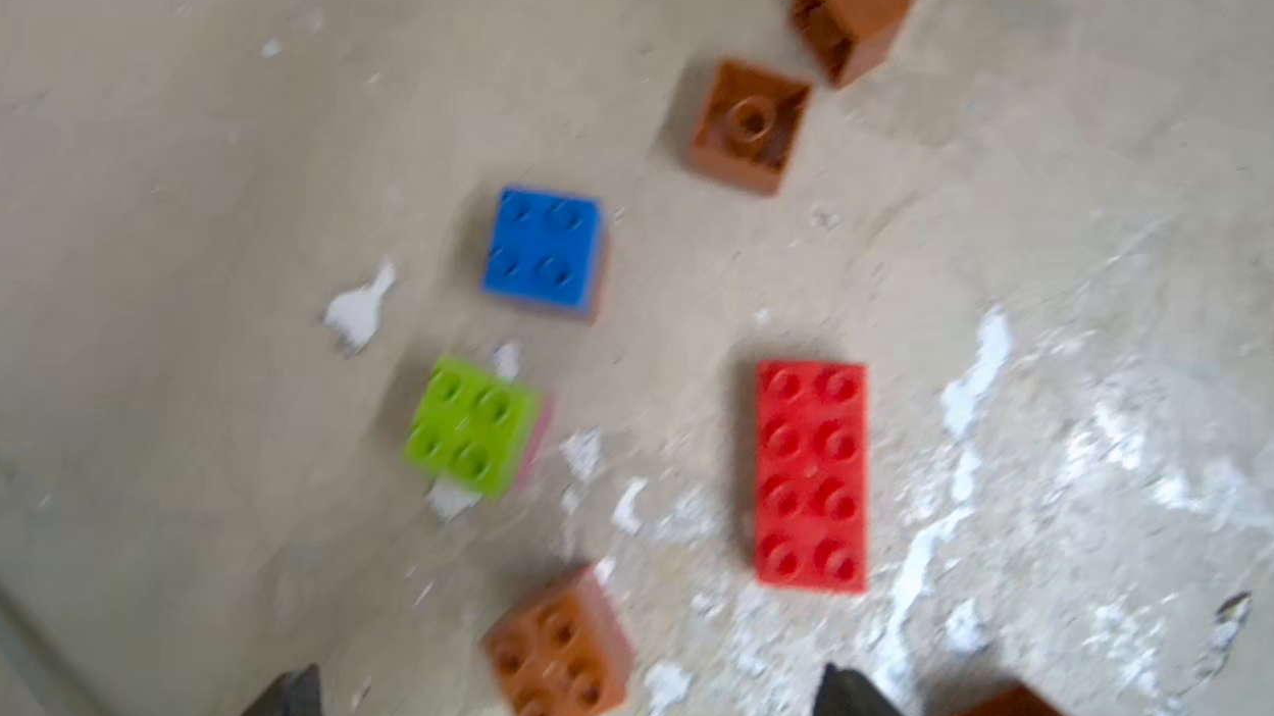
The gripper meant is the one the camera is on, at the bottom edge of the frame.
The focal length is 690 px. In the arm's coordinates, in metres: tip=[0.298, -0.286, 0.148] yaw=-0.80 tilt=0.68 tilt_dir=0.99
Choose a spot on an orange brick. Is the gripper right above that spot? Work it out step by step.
Orange brick: at (559, 652)
Spot straight below the gripper: (648, 569)
Offset right in the picture ≈ -0.022 m
Offset up in the picture ≈ -0.017 m
Picture right, in the arm's axes = (cos(yaw), sin(yaw)) = (cos(-0.80), sin(-0.80)) = (0.697, -0.717)
Picture up, in the arm's axes = (-sin(yaw), cos(yaw)) = (0.717, 0.697)
Move = offset right · picture right + offset up · picture up = -0.022 · (0.697, -0.717) + (-0.017) · (0.717, 0.697) = (-0.028, 0.004) m
New position = tip + move = (0.298, -0.286) + (-0.028, 0.004) = (0.270, -0.282) m
Distance to move = √((-0.028)² + 0.004²) = 0.028 m
Lined up (within 0.02 m)? 0.028 ≥ 0.02, so no
